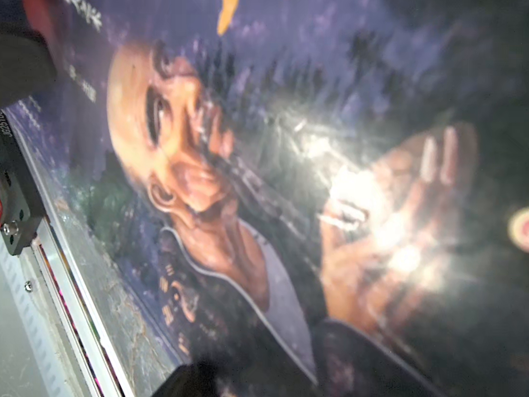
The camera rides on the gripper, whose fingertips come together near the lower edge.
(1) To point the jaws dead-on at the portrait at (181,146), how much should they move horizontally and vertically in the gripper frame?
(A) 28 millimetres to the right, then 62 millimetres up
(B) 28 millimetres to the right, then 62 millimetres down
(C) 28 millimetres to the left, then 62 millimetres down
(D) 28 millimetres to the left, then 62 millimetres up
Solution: D
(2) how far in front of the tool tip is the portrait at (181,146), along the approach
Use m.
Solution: 0.016 metres
